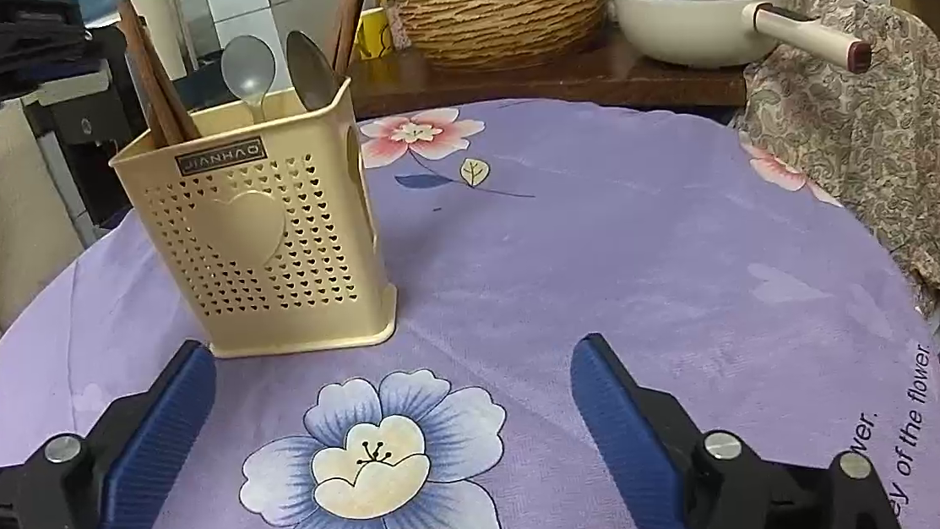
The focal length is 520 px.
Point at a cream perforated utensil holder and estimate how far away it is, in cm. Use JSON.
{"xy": [258, 216], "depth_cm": 28.1}
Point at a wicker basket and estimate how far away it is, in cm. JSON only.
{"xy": [520, 14], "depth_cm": 72.9}
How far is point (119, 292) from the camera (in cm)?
44.4
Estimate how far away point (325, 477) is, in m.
0.237
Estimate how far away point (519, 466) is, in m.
0.216
